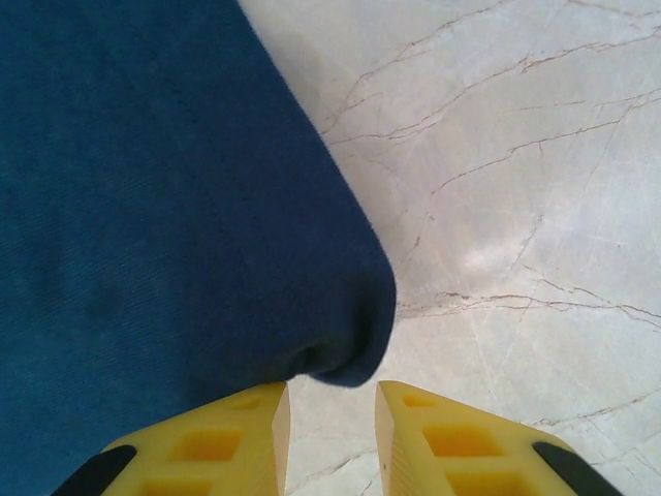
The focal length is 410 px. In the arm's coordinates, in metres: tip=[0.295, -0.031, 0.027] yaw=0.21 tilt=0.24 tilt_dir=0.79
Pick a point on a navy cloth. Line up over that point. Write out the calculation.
Navy cloth: at (193, 258)
Spot straight below the gripper: (326, 384)
Error right in the picture ≈ -0.027 m
Error up in the picture ≈ 0.035 m
Picture right, in the arm's axes = (cos(yaw), sin(yaw)) = (cos(0.21), sin(0.21)) = (0.978, 0.208)
Picture up, in the arm's axes = (-sin(yaw), cos(yaw)) = (-0.208, 0.978)
Move = error right · picture right + error up · picture up = -0.027 · (0.978, 0.208) + 0.035 · (-0.208, 0.978) = (-0.034, 0.029) m
Goal = tip + move = (0.295, -0.031) + (-0.034, 0.029) = (0.261, -0.002) m
Length of the move = √((-0.034)² + 0.029²) = 0.045 m
Already lined up (within 0.02 m)? 0.045 ≥ 0.02, so no
